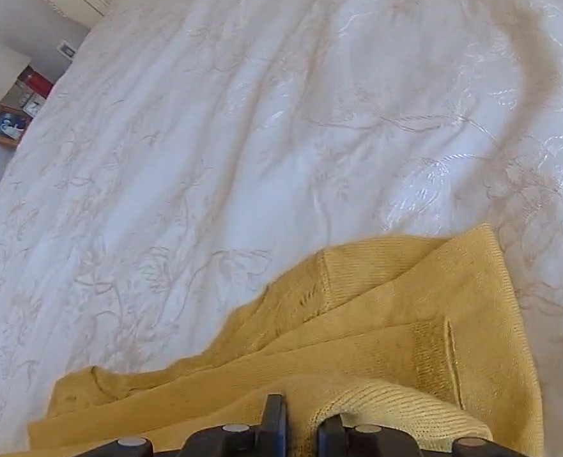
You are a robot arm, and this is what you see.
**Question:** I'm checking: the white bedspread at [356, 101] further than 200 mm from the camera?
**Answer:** yes

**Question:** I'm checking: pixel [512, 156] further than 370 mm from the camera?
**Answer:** no

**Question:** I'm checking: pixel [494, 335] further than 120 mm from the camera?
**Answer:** yes

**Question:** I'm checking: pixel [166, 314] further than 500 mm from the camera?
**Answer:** no

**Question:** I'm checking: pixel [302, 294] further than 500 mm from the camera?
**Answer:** no

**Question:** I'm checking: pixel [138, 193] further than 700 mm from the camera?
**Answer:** no

